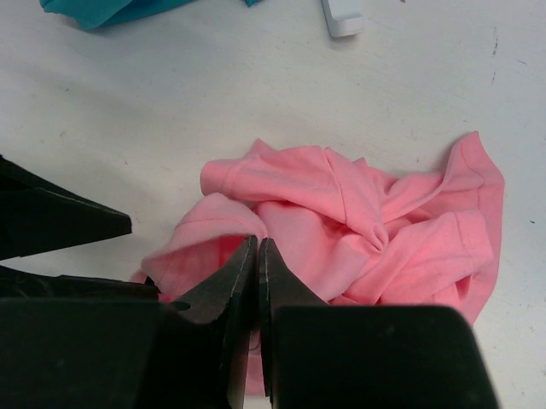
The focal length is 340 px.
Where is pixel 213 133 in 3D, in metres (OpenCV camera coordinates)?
(-0.057, -0.074, 0.322)

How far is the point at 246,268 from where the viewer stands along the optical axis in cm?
10.8

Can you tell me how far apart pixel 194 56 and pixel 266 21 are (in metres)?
0.084

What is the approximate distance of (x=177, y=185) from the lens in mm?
312

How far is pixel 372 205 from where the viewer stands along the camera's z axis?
0.221 m

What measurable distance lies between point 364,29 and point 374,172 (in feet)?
0.539

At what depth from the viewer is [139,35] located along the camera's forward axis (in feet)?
1.098

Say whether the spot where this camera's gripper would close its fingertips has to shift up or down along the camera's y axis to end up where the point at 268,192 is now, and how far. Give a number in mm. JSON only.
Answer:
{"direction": "up", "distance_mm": 27}

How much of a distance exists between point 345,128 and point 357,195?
13.4 centimetres

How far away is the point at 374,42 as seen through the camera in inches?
13.75

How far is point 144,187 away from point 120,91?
10.1 centimetres

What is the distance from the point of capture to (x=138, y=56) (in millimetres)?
331

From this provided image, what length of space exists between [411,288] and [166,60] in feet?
1.014

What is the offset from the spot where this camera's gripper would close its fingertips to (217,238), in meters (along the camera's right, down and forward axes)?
(-0.021, -0.003, 0.015)

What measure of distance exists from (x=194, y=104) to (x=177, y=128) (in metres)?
0.029

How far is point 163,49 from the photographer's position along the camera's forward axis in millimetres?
334

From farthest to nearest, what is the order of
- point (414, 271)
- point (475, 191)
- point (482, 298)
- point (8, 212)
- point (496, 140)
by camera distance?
1. point (496, 140)
2. point (475, 191)
3. point (482, 298)
4. point (414, 271)
5. point (8, 212)

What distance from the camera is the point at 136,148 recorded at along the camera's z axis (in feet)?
1.035

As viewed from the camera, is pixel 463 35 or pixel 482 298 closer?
pixel 482 298

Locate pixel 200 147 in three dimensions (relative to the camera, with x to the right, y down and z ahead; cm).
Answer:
(-7.0, -5.9, 31.9)

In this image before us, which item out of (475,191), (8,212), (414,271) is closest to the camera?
(8,212)

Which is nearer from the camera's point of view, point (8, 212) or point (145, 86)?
point (8, 212)

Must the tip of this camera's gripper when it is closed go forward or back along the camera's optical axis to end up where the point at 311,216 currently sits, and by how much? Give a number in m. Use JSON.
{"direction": "forward", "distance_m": 0.065}

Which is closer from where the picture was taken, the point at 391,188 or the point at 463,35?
the point at 391,188

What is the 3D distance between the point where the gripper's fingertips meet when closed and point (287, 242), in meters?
0.054

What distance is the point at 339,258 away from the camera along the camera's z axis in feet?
0.674

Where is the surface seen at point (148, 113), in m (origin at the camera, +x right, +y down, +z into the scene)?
(-0.120, -0.093, 0.322)
